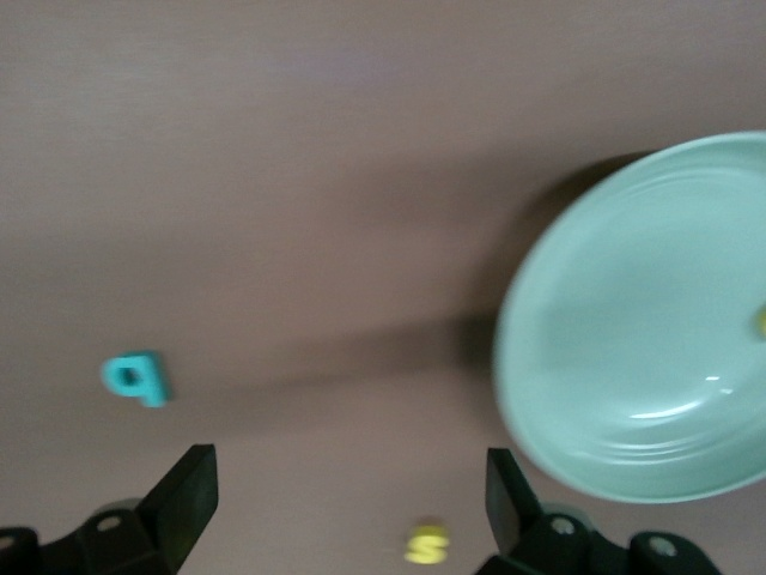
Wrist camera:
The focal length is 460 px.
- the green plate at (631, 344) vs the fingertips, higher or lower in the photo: higher
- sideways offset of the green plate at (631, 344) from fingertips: 14.4 cm right
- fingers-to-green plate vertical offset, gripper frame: 2.0 cm up
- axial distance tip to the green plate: 8.6 cm
